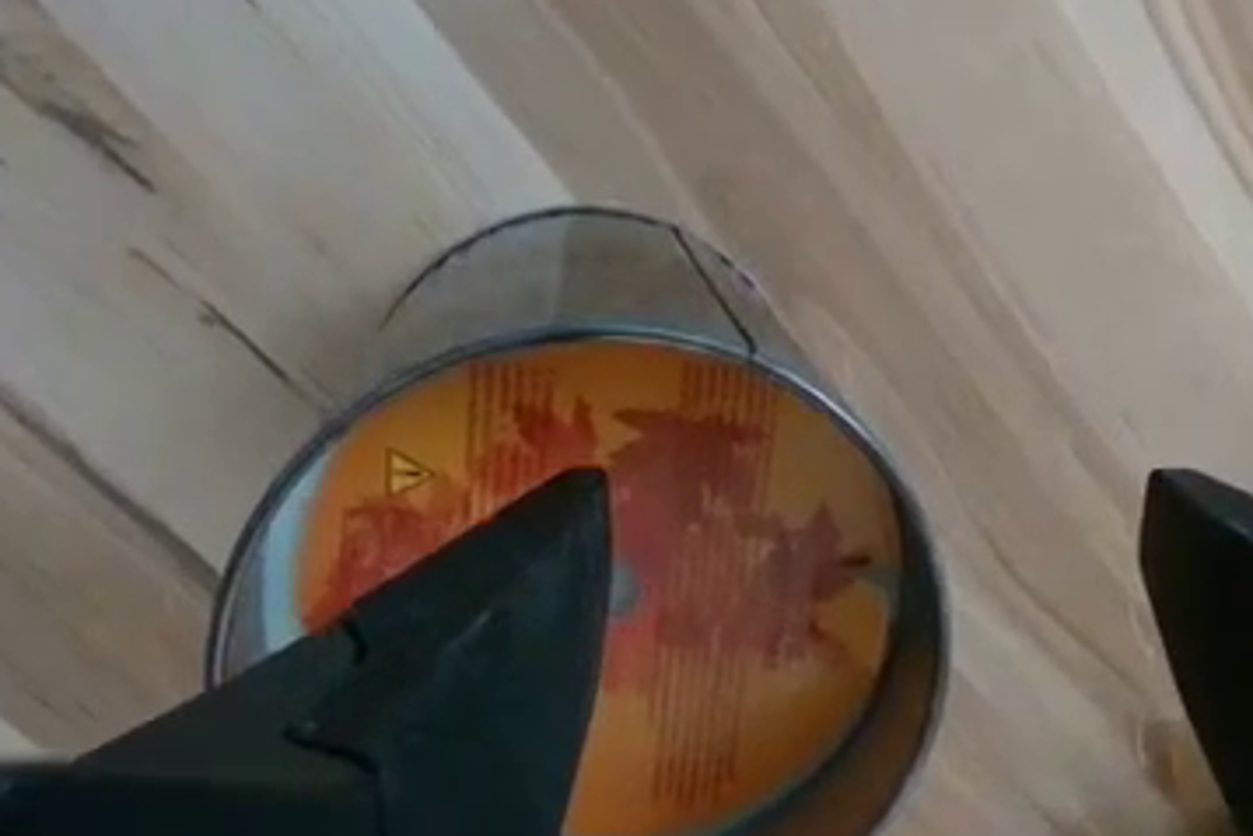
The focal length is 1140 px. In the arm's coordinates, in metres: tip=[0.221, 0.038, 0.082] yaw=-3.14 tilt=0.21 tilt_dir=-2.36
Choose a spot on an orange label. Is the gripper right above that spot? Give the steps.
Orange label: at (701, 603)
Where the gripper would land: (861, 443)
Offset right in the picture ≈ -0.017 m
Offset up in the picture ≈ -0.020 m
Picture right, in the arm's axes = (cos(yaw), sin(yaw)) = (cos(-3.14), sin(-3.14)) = (-1.000, -0.002)
Picture up, in the arm's axes = (-sin(yaw), cos(yaw)) = (0.002, -1.000)
Move = offset right * picture right + offset up * picture up = -0.017 * (-1.000, -0.002) + (-0.020) * (0.002, -1.000) = (0.017, 0.020) m
Goal = tip + move = (0.221, 0.038) + (0.017, 0.020) = (0.238, 0.058) m
Length of the move = sqrt(0.017^2 + 0.020^2) = 0.026 m
Lined up (within 0.02 m)? 0.026 >= 0.02, so no
